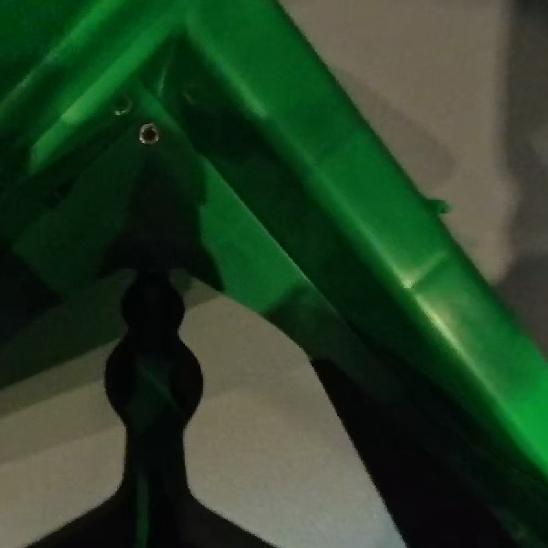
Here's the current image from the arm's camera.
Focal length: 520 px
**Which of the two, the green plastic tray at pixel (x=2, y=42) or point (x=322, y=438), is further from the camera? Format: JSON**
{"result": "point (x=322, y=438)"}

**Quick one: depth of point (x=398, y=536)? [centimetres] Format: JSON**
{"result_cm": 7.0}

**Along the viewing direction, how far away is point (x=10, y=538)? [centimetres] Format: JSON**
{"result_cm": 5.7}

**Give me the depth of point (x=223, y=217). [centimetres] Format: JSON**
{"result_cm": 14.5}

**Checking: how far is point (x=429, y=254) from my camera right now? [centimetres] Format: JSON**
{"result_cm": 11.0}

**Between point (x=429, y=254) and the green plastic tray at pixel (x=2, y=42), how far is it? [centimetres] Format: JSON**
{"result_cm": 8.4}

